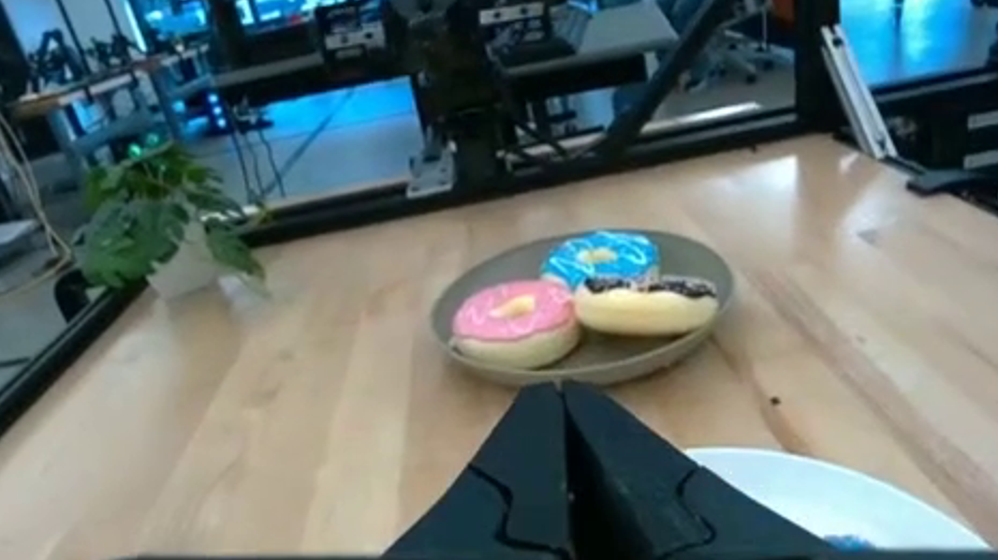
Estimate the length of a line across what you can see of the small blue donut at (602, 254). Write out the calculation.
True size: about 7.9 cm
Edges: (543, 267), (657, 249)
Size in pixels = sqrt((657 - 543)^2 + (267 - 249)^2) = 115 px
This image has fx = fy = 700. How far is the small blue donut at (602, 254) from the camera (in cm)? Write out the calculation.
Distance from the camera = focal length * true size / size in pixels = 700 * 7.9 / 115 = 48.1 cm
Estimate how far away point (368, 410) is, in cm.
42.5
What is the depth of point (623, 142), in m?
0.740
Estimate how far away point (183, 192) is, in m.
0.638
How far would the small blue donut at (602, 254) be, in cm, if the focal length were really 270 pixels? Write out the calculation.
Distance from the camera = focal length * true size / size in pixels = 270 * 7.9 / 115 = 18.5 cm
